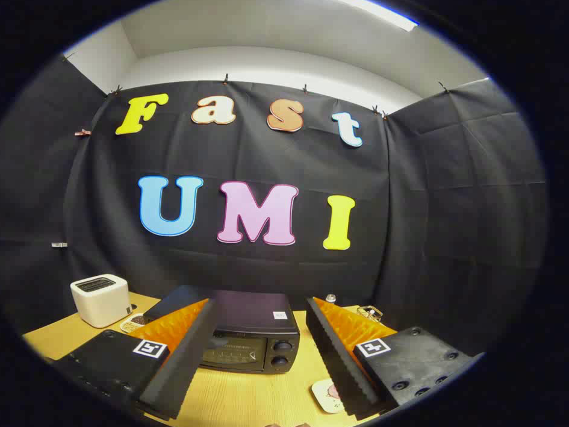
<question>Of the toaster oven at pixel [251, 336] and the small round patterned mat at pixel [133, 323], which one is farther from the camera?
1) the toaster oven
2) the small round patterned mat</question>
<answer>2</answer>
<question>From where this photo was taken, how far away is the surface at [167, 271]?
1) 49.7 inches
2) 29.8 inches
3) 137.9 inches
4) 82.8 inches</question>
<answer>2</answer>
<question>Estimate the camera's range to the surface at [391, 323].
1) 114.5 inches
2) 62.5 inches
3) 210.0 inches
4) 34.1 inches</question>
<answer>4</answer>
